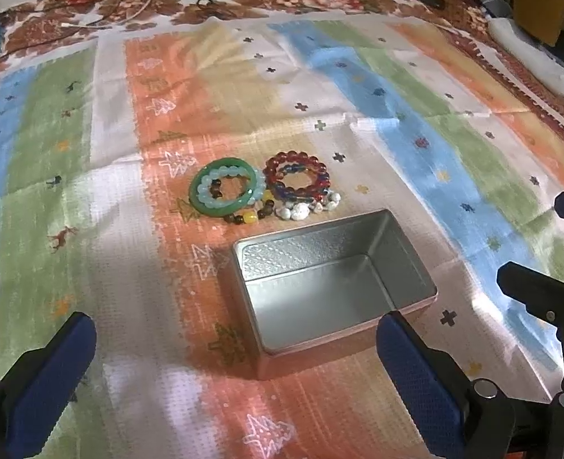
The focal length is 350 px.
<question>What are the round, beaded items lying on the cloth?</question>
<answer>Bracelets</answer>
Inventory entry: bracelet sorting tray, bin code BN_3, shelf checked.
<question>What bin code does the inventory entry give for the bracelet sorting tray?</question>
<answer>BN_3</answer>
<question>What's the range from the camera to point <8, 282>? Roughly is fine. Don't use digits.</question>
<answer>Twenty-six centimetres</answer>
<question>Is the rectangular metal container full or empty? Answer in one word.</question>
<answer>Empty</answer>
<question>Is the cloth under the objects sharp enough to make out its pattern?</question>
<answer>Yes, its stripes and small printed shapes can be made out.</answer>
